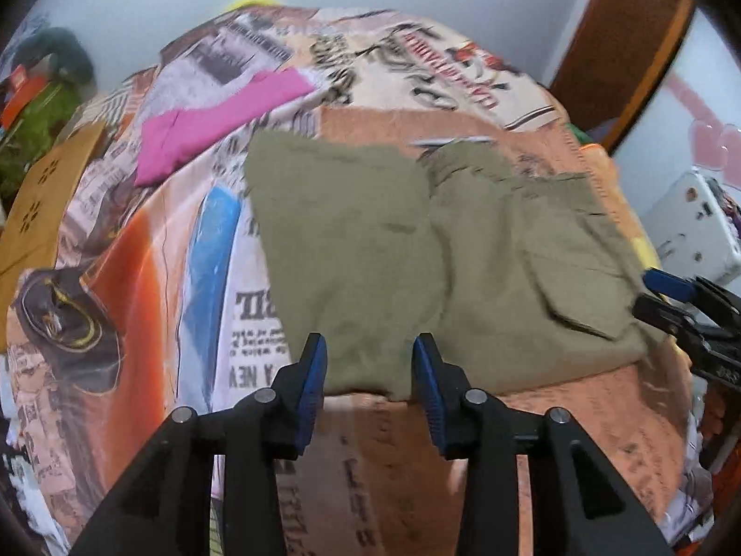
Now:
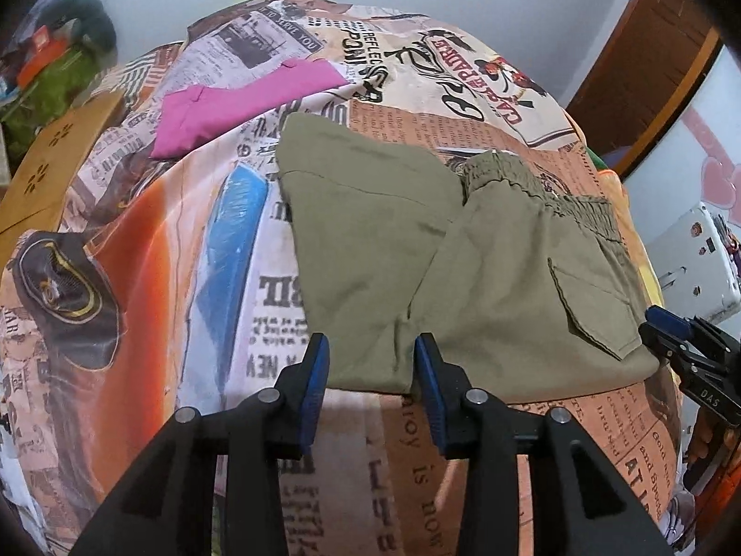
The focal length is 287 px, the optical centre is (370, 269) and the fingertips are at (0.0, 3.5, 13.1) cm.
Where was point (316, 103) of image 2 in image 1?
[286, 113]
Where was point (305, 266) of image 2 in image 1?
[276, 278]
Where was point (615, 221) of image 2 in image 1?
[597, 195]
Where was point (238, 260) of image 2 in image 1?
[216, 279]
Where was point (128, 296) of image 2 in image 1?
[125, 322]
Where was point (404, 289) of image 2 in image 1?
[376, 291]
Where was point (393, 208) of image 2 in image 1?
[361, 211]
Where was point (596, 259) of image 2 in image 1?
[577, 237]
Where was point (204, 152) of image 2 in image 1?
[183, 176]
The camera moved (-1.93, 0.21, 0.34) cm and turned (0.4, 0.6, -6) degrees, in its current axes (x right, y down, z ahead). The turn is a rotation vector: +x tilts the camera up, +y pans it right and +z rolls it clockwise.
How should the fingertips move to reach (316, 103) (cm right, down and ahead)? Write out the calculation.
Same point in image 1: (286, 113)
Lens distortion: too large to triangulate
Depth ≈ 26.3 cm
Right of the camera ≈ -5.7 cm
Down from the camera ≈ -17.6 cm
From the fingertips = (right, down, depth) - fingertips = (-5.7, -17.6, 26.3) - (0.0, 3.5, 13.1) = (-5.7, -21.1, 13.2) cm
Between the fingers? no
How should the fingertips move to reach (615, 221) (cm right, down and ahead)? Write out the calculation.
Same point in image 1: (597, 195)
Lens distortion: too large to triangulate
Depth ≈ 19.5 cm
Right of the camera ≈ 23.2 cm
Down from the camera ≈ -4.6 cm
From the fingertips = (right, down, depth) - fingertips = (23.2, -4.6, 19.5) - (0.0, 3.5, 13.1) = (23.2, -8.1, 6.4) cm
Between the fingers? no
